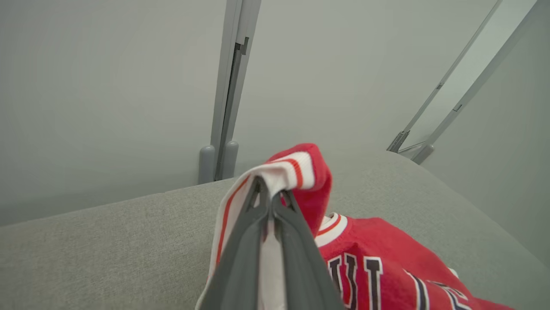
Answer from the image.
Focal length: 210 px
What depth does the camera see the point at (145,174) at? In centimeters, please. roughly 50.8 cm
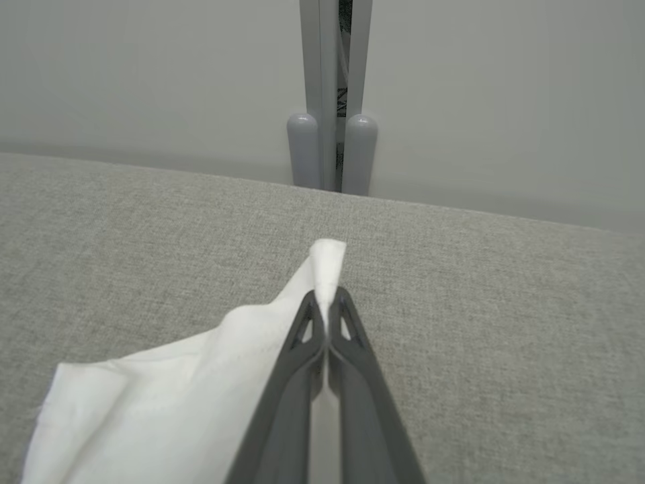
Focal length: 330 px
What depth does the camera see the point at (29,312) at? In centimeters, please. roughly 11.4 cm
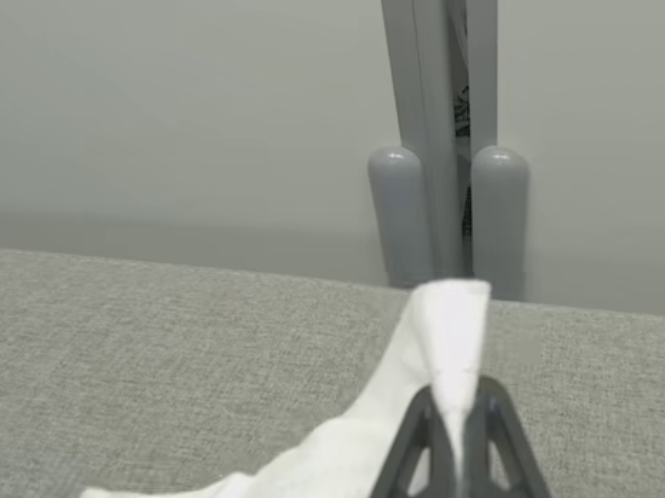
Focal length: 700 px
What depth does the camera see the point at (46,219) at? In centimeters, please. roughly 66.6 cm
